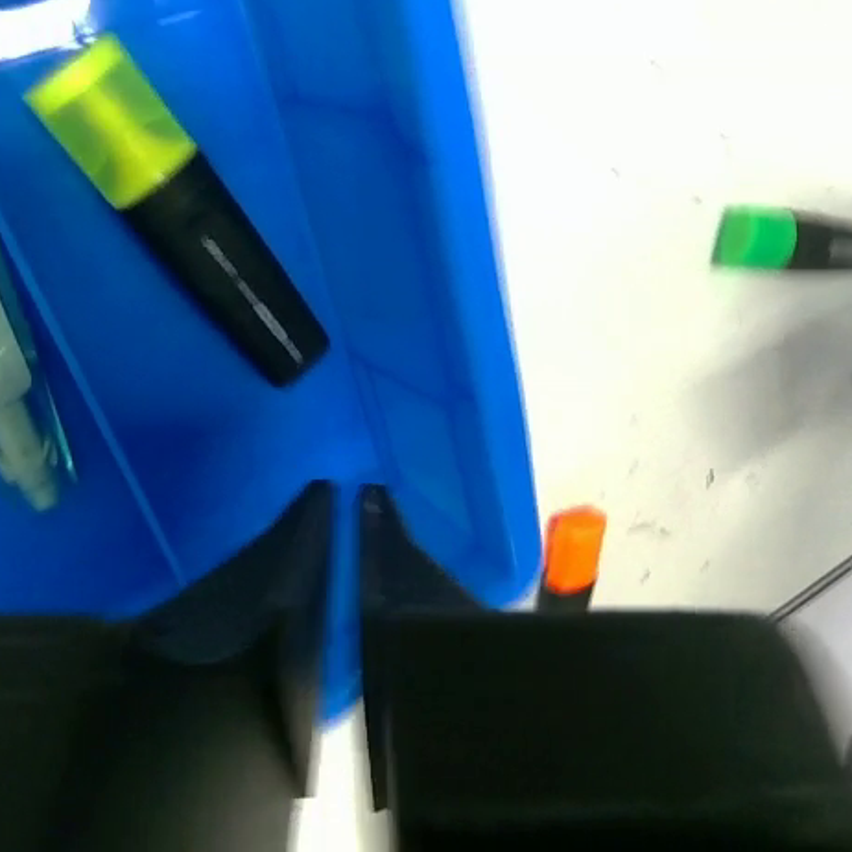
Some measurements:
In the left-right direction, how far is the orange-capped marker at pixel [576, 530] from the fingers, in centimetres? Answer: 9.7 cm right.
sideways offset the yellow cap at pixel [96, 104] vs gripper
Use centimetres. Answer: 6.0 cm left.
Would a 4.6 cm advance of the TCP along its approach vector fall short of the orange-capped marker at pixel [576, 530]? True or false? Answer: True.
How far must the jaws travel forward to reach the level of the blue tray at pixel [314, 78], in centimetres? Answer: 9.6 cm.
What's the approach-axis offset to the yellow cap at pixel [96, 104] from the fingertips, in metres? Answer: 0.083 m.
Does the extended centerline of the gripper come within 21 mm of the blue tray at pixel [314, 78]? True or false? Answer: False.
